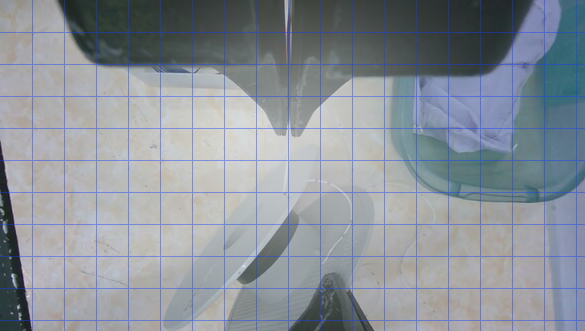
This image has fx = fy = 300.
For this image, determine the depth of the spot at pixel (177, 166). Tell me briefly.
14.4 inches from the camera.
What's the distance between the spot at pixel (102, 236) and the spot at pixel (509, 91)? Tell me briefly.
roughly 20.0 inches
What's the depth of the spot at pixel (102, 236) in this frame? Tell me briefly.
14.0 inches, roughly.
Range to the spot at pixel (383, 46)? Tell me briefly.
Estimated at 1.3 inches.
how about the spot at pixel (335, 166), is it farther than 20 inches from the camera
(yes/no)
No
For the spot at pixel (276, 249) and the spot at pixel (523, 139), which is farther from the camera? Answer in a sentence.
The spot at pixel (523, 139) is the more distant one.
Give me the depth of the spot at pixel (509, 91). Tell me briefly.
Around 13.3 inches.
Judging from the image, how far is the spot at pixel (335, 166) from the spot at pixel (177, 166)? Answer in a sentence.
They're about 7.9 inches apart.
